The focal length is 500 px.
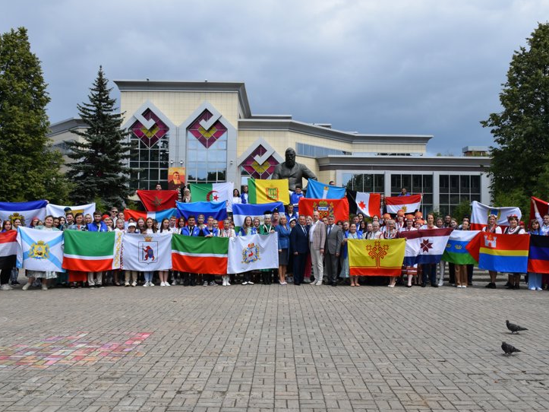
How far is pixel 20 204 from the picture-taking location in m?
16.3

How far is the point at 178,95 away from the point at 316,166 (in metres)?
20.3

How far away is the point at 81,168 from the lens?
40.8m

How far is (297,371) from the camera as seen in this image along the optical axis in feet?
19.4

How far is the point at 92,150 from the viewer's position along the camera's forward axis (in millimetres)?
41328

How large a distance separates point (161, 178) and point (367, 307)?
173 ft

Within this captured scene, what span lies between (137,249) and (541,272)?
12159 mm

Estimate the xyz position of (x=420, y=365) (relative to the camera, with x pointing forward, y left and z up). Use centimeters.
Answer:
(617, -183, -200)

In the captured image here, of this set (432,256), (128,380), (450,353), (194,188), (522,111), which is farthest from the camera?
(522,111)

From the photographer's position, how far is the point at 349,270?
15291mm

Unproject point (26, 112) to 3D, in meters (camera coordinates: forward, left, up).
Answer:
(39.76, 19.69, 7.44)

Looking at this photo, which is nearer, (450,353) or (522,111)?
(450,353)

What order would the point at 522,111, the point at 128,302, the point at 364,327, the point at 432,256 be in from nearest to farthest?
the point at 364,327 < the point at 128,302 < the point at 432,256 < the point at 522,111

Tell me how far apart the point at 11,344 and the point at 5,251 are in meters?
7.94

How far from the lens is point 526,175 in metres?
37.4

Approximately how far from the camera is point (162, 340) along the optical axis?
24.4ft

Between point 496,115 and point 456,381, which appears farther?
point 496,115

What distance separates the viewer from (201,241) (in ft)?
50.2

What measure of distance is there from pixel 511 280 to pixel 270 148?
49217 mm

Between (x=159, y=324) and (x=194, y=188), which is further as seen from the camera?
(x=194, y=188)

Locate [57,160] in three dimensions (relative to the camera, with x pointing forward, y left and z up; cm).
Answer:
(4293, 1863, 394)

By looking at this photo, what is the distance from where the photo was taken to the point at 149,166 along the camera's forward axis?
200ft

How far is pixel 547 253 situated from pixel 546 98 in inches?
1075
